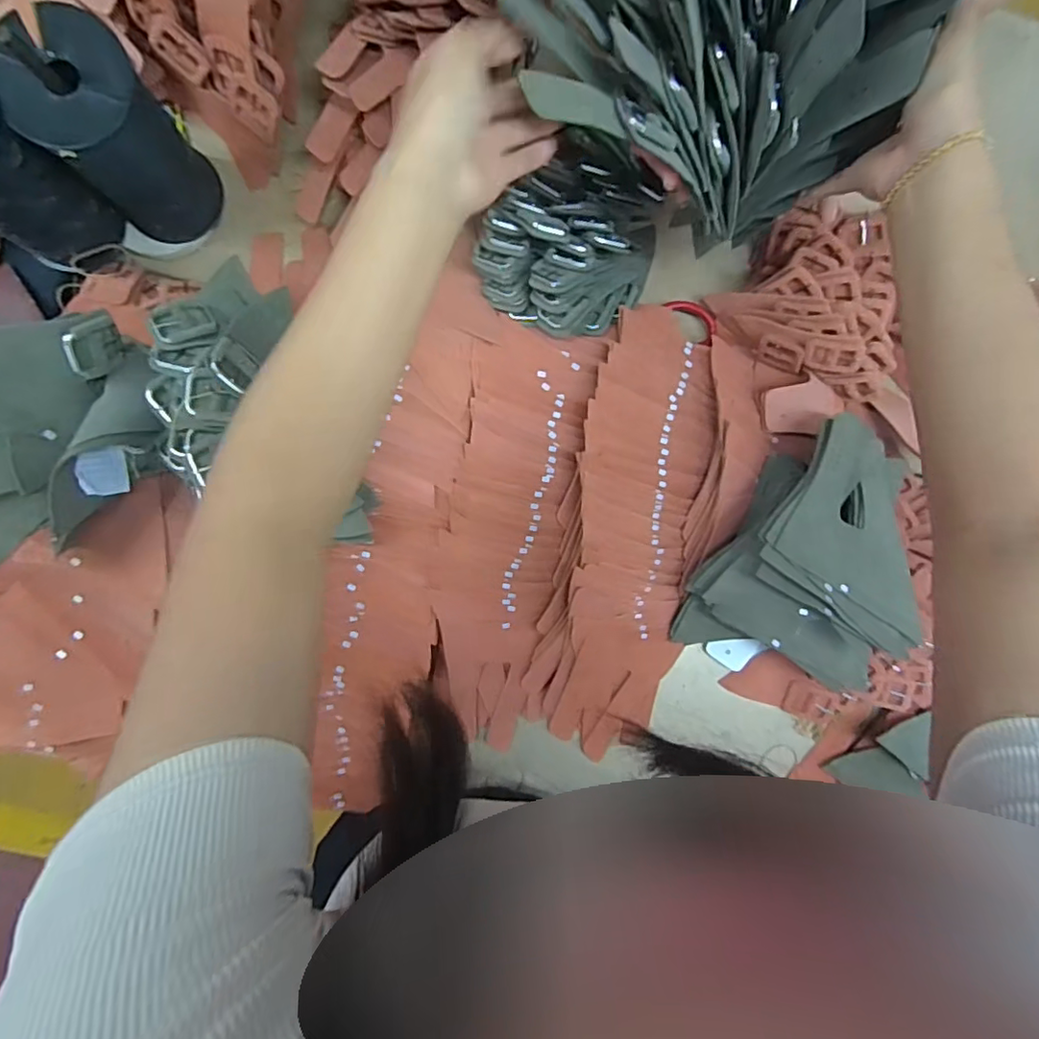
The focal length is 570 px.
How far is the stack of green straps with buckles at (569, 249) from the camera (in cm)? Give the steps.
Endpoints: (606, 144), (543, 332)
Real span ~ 19.7 cm
Span in pixels = sqrt((606 - 543)**2 + (332 - 144)**2) = 198 px
Distance = focal length * real span / span in pixels = 570 * 19.7 / 198 = 56.7 cm
